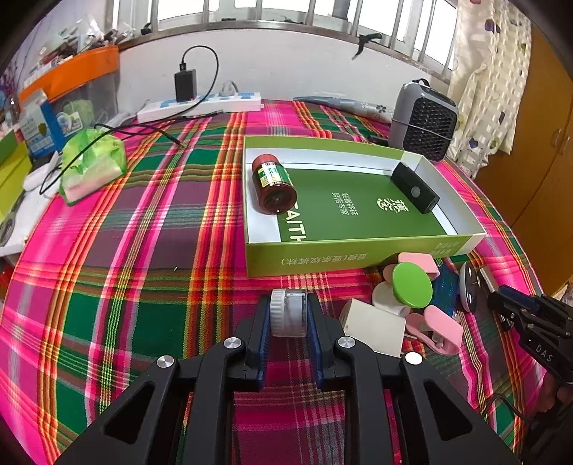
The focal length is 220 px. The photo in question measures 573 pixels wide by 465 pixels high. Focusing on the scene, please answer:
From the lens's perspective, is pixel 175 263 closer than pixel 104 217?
Yes

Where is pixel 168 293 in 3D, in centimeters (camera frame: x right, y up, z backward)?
(-7.8, -3.3, -13.0)

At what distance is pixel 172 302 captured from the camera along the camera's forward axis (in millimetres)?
127

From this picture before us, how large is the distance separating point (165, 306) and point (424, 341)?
0.18 m

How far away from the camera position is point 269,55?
428 millimetres

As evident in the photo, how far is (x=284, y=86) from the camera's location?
1.660 ft

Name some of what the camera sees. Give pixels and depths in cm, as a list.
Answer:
- green open box (344, 250): 13.5 cm
- green-lidded container (411, 285): 12.0 cm
- worktop (143, 250): 14.8 cm
- white block (372, 327): 11.1 cm
- ribbed white cap (277, 313): 10.2 cm
- red pill bottle (274, 184): 16.2 cm

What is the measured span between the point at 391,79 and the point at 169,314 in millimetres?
811

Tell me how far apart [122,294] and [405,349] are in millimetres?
201

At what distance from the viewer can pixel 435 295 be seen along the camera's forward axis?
0.14 meters

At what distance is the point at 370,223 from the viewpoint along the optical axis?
0.19 metres

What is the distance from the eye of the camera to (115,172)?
19.4 cm

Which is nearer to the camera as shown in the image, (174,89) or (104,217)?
(104,217)

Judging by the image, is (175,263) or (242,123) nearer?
(175,263)

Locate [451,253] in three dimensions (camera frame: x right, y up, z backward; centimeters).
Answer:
(16.4, -1.0, -17.4)

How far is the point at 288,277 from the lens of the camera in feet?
0.49

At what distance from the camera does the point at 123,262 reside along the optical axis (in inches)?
5.47

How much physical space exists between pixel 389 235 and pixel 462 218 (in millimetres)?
113
